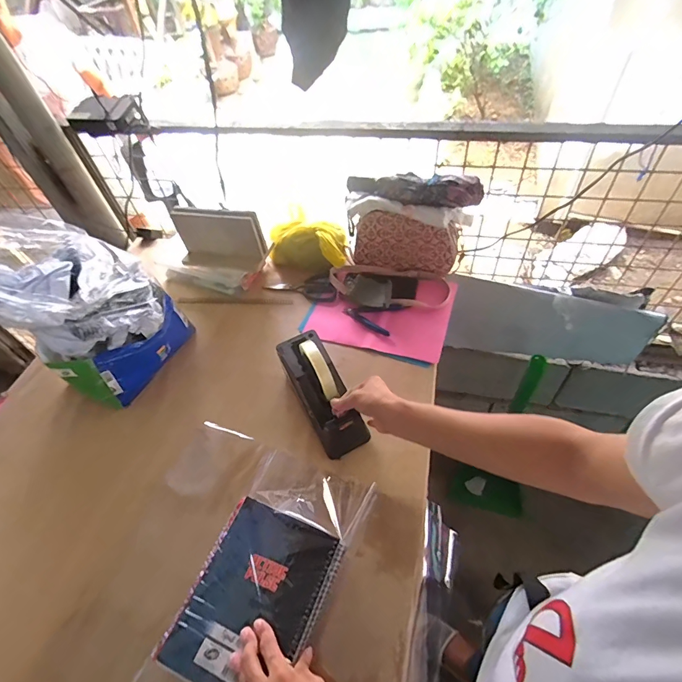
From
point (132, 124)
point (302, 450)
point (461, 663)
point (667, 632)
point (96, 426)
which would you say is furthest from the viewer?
point (461, 663)

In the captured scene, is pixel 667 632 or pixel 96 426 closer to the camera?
pixel 667 632

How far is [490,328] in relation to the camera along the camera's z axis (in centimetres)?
114.2

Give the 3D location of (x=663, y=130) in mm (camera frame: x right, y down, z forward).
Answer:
(579, -377, 709)

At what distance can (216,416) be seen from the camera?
734mm

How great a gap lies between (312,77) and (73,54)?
1.374m

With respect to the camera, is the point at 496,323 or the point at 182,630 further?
the point at 496,323

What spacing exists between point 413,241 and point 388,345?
9.47 inches

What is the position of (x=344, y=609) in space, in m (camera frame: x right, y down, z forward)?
(0.005, 0.380, 0.561)

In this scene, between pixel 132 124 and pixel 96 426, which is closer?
pixel 96 426

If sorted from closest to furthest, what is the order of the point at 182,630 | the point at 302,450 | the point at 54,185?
the point at 182,630 → the point at 302,450 → the point at 54,185

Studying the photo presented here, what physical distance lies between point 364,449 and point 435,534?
6.40 inches

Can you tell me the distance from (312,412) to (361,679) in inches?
14.17

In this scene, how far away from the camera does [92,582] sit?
0.596 metres

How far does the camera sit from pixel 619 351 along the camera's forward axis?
3.583 feet

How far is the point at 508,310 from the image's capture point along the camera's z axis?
1074mm

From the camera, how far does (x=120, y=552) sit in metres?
0.624

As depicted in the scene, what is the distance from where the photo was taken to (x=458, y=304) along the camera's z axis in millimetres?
1118

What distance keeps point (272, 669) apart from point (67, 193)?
1.125 m

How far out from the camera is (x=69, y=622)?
56.0cm

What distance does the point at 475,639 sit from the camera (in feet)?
3.977

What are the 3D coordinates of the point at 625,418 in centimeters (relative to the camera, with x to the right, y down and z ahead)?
(89.4, 24.2, 124.3)

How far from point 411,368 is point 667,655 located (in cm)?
58.3
